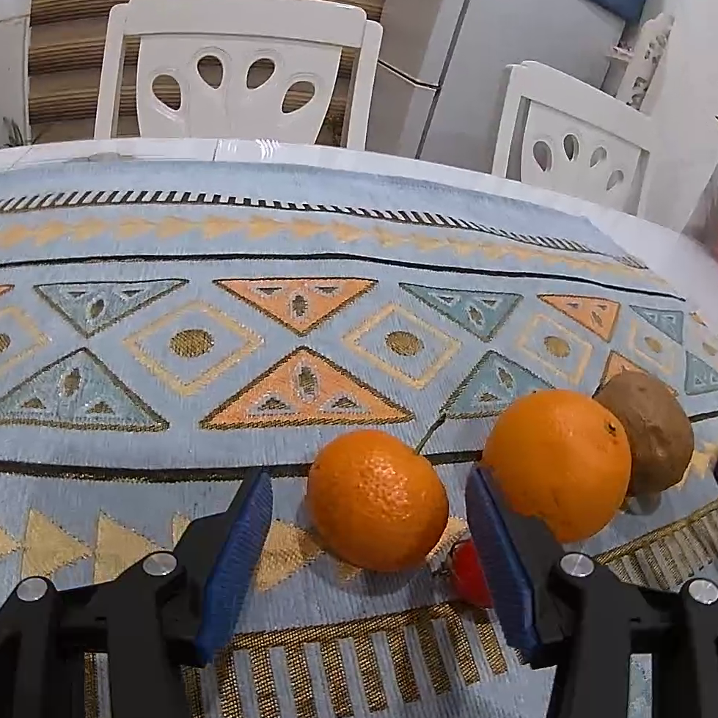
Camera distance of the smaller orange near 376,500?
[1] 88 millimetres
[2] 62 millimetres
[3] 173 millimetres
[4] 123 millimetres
[4]
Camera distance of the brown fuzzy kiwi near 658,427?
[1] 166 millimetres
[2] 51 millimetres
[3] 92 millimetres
[1]
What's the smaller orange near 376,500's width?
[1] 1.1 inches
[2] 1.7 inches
[2]
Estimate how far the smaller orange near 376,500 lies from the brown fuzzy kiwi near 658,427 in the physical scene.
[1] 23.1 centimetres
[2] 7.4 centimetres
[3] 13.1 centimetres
[3]
